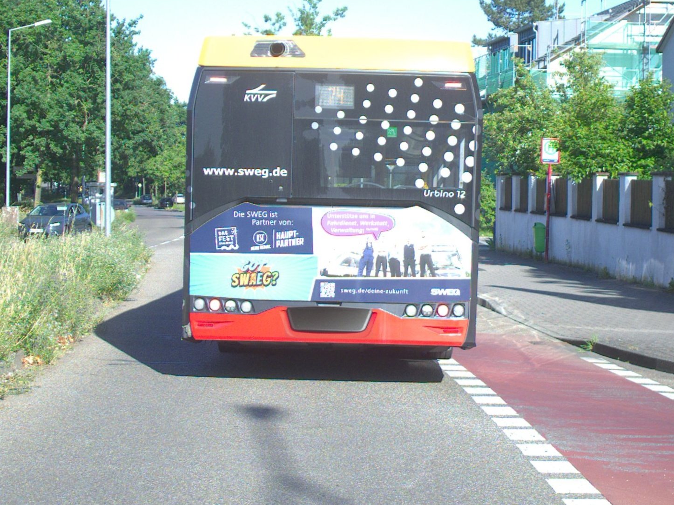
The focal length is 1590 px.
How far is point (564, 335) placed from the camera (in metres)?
21.2

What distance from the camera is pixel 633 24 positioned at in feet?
229

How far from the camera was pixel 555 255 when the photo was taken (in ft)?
133

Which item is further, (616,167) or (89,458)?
(616,167)

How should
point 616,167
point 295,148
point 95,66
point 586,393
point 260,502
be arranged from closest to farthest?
point 260,502, point 295,148, point 586,393, point 616,167, point 95,66

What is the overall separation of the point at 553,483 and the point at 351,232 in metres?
4.33

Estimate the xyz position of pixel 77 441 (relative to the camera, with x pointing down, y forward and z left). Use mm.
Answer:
(1251, 10657, 1727)

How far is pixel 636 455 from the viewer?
34.6ft

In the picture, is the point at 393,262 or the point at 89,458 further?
the point at 393,262

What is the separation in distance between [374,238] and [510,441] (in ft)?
9.30

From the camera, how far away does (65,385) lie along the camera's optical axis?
13666 mm

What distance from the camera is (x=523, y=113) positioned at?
4297 cm

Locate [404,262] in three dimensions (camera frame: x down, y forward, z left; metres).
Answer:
(0.08, 13.27, -0.56)

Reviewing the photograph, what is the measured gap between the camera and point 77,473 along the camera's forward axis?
9.37m

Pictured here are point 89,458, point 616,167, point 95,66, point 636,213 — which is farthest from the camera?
point 95,66

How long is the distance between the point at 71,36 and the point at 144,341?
55.0m

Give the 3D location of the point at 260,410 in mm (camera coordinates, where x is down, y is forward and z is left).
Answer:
(1232, 12492, 599)

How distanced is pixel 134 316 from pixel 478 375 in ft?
23.6

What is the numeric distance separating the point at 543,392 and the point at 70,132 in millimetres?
57599

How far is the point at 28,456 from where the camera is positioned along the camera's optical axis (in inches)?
393

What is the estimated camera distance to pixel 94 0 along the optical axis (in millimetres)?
72323

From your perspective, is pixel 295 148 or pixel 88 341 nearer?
pixel 295 148

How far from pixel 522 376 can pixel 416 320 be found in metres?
2.62
